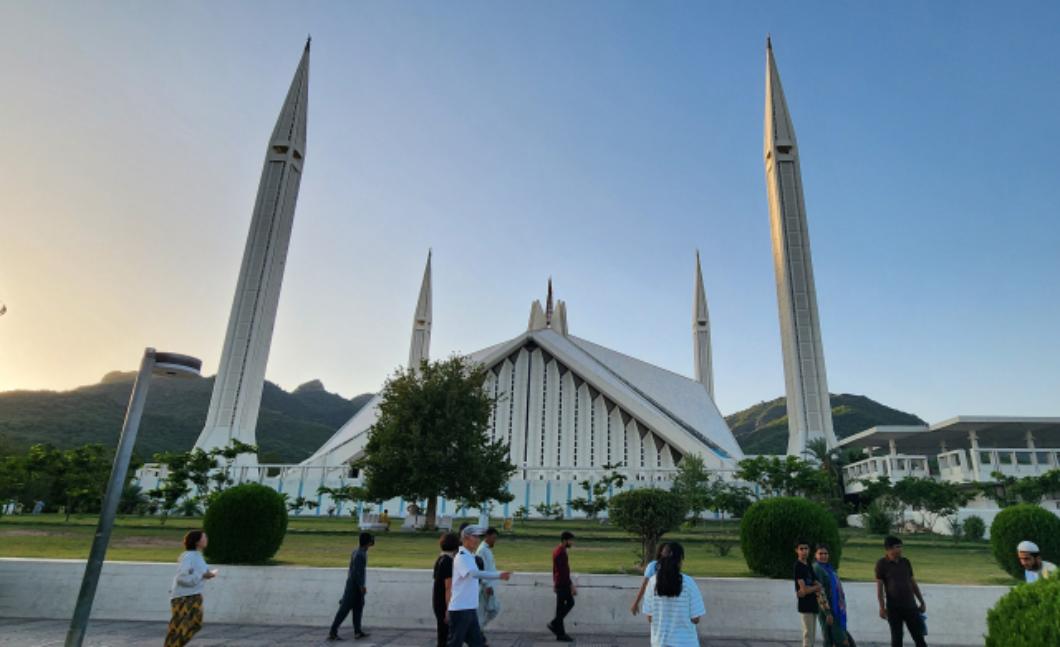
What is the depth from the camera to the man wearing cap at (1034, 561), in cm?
361.7
